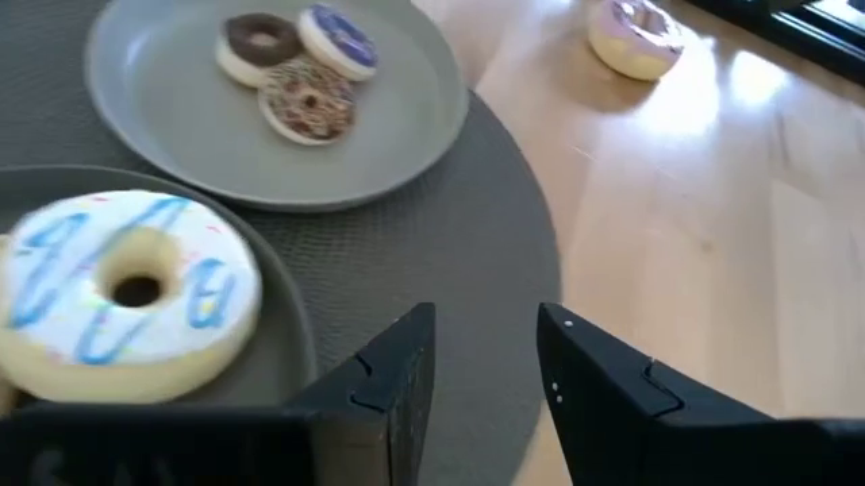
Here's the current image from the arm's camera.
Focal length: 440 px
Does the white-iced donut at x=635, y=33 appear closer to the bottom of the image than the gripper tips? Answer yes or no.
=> no
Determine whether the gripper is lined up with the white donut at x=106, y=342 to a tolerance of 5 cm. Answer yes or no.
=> no
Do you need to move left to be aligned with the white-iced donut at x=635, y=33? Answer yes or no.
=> no
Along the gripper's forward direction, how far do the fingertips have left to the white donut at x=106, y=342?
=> about 0.024 m
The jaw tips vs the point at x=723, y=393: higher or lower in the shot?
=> higher
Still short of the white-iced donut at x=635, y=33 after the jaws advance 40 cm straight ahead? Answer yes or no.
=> no
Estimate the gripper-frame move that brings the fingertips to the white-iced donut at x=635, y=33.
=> 0.143 m right, then 0.098 m up, then 0.276 m forward
